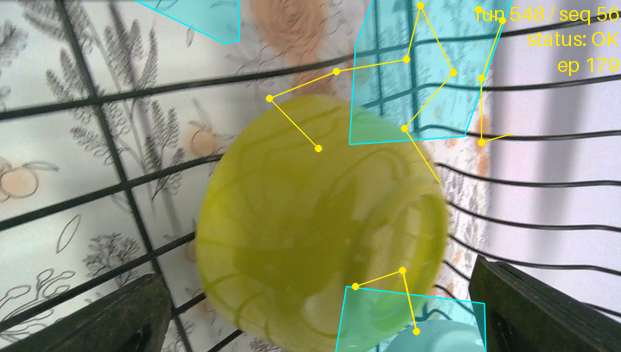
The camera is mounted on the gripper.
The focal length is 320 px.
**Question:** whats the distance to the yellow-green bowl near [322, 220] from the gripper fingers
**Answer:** roughly 2.1 centimeters

